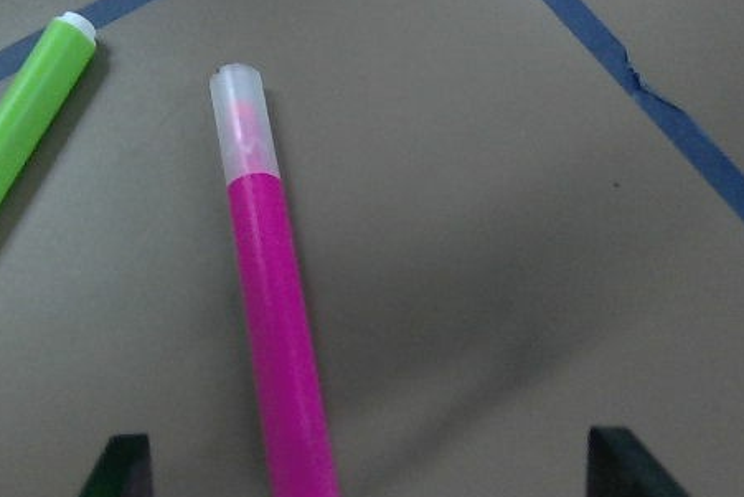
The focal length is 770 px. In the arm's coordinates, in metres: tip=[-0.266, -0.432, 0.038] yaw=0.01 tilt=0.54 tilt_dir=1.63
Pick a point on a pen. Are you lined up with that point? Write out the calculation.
Pen: pixel (281, 393)
Going straight down, the gripper lands at: (361, 468)
Error right in the picture ≈ -0.020 m
Error up in the picture ≈ 0.017 m
Picture right, in the arm's axes = (cos(yaw), sin(yaw)) = (cos(0.01), sin(0.01)) = (1.000, 0.010)
Picture up, in the arm's axes = (-sin(yaw), cos(yaw)) = (-0.010, 1.000)
Move = error right · picture right + error up · picture up = -0.020 · (1.000, 0.010) + 0.017 · (-0.010, 1.000) = (-0.020, 0.017) m
Goal = tip + move = (-0.266, -0.432) + (-0.020, 0.017) = (-0.286, -0.415) m
Distance to move = √((-0.020)² + 0.017²) = 0.026 m
Lined up (within 0.02 m)? 0.026 ≥ 0.02, so no
